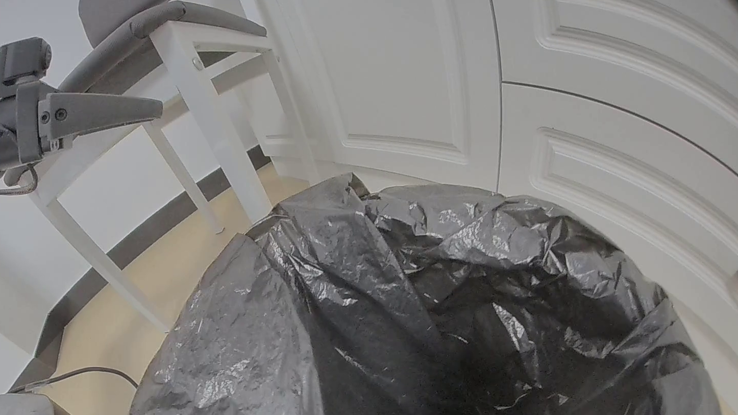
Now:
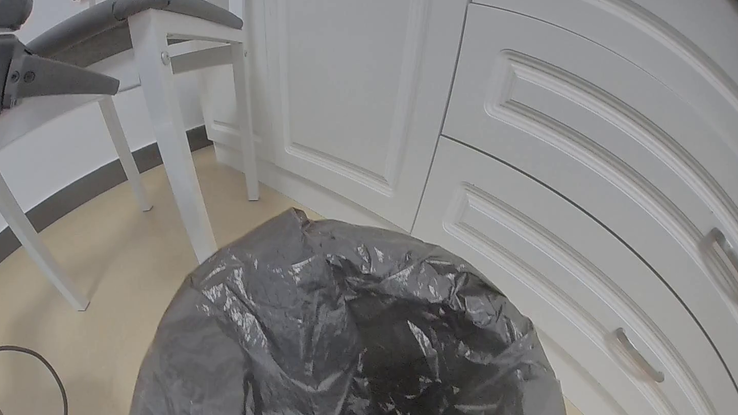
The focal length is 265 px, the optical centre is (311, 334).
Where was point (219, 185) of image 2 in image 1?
[285, 195]
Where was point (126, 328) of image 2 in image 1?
hidden
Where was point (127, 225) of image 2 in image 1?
[203, 248]
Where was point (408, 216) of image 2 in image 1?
[490, 180]
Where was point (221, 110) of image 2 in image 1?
[270, 123]
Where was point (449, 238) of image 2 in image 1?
[541, 196]
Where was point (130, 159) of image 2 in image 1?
[195, 187]
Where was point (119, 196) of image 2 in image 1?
[193, 224]
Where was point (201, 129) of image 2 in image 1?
[257, 148]
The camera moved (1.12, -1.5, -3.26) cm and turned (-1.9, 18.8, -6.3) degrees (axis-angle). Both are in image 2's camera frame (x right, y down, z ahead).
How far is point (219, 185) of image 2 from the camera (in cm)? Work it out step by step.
Match in image 1: (285, 195)
Lens distortion: too large to triangulate
Depth by eye ≈ 71.8 cm
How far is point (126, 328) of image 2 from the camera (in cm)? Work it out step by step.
Match in image 1: hidden, so can't triangulate
Depth by eye ≈ 42.7 cm
